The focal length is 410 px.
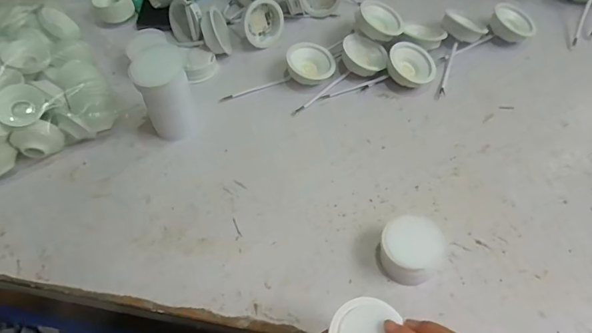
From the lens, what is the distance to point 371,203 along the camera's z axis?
0.501 m

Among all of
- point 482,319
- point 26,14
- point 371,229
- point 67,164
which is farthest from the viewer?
point 26,14

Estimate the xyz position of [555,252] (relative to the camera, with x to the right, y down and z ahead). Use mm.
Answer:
(288, 96, 459)

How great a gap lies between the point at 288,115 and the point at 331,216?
16.3cm

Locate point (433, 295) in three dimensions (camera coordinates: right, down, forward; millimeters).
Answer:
(146, 137, 439)

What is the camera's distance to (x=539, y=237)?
18.39 inches

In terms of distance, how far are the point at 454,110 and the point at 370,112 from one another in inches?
4.63

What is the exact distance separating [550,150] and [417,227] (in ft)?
0.795

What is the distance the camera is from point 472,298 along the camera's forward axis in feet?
1.425

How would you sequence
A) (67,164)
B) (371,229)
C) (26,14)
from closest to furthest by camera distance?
(371,229) < (67,164) < (26,14)

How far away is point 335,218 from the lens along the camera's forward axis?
49.2 cm

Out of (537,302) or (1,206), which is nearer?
(537,302)

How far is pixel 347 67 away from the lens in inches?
24.05

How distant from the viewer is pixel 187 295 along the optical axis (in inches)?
17.70

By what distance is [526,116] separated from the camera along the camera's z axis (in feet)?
1.851

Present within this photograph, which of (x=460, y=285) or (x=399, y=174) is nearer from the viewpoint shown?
(x=460, y=285)

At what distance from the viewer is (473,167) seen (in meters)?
0.522

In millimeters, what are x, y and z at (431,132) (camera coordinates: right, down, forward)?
(182, -46, 556)

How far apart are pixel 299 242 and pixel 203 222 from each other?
0.118m

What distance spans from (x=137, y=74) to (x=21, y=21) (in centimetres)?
27.0

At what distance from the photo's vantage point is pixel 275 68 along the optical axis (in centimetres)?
63.0

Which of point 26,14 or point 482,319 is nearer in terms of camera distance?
point 482,319

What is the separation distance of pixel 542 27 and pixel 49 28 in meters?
0.765
